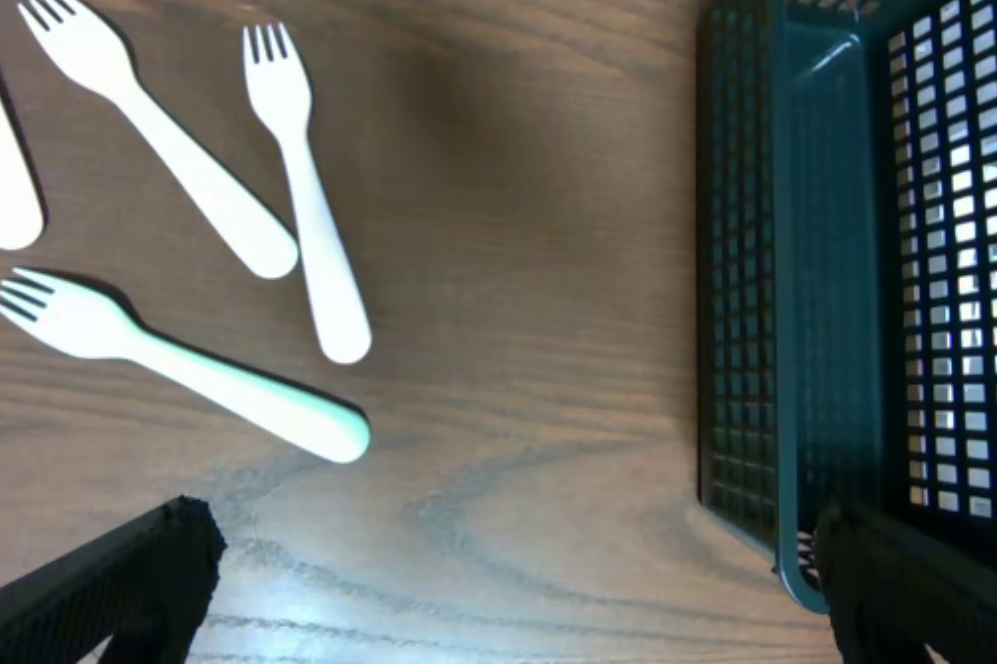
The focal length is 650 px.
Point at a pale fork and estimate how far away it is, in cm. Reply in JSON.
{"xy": [72, 318], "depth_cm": 25.4}
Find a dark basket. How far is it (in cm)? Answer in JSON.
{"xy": [883, 369], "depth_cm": 32.7}
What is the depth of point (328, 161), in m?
0.29
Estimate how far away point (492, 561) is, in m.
0.28
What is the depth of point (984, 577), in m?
0.07
